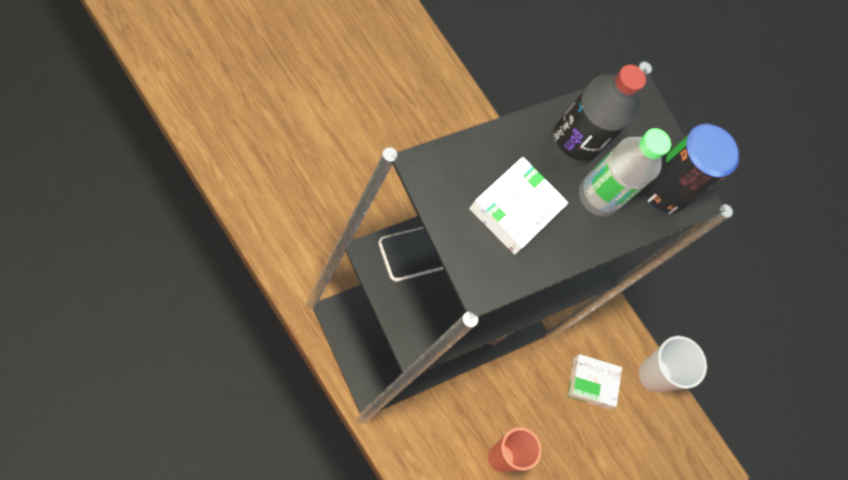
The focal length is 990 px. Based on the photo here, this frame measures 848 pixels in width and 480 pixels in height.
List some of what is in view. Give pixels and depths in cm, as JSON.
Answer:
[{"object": "bottle", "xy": [623, 172], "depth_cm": 110.6}, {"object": "box", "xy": [518, 205], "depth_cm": 114.7}]

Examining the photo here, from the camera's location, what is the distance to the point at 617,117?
3.640 feet

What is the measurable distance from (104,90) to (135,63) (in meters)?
0.709

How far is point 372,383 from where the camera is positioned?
1686mm

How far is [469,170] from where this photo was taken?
117.8cm

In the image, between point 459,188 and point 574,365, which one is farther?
point 574,365

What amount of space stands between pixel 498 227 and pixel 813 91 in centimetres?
223.3

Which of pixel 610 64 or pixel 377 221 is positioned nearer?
pixel 377 221

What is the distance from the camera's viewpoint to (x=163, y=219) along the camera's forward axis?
2.366 m

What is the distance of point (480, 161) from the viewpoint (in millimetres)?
1186

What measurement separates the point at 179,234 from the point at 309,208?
70.1 cm

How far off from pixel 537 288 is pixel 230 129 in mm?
842

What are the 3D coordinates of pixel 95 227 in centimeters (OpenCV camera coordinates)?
(-76.8, -2.9, 231.8)

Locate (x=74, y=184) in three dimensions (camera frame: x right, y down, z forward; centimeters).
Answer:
(-82.5, -13.1, 234.0)

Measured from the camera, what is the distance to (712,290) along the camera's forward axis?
2.690 meters

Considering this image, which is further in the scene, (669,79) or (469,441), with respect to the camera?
(669,79)

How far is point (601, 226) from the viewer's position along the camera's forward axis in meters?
1.198

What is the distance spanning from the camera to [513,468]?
160.6 cm
